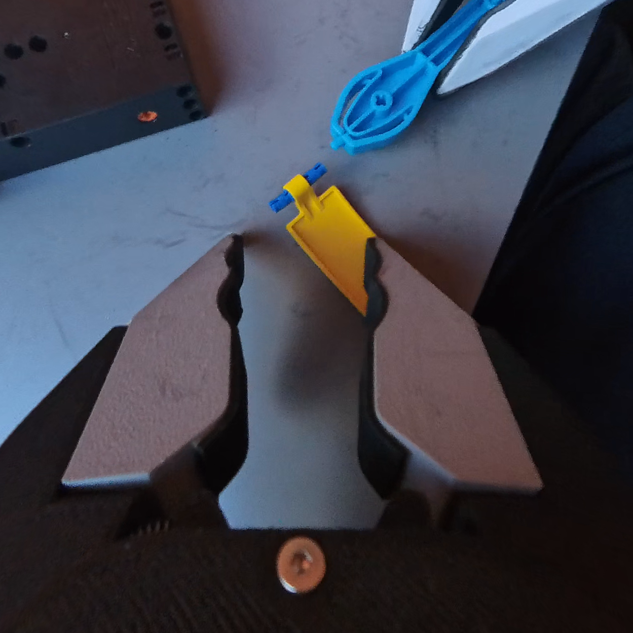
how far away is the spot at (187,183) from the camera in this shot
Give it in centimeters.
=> 15.1 cm.
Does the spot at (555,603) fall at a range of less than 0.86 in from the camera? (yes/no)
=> No.
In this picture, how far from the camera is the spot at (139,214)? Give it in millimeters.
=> 150 mm.
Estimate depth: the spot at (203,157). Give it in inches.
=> 5.9 in.
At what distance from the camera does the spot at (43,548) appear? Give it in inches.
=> 2.2 in.
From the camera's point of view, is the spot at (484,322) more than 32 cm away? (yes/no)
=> No.
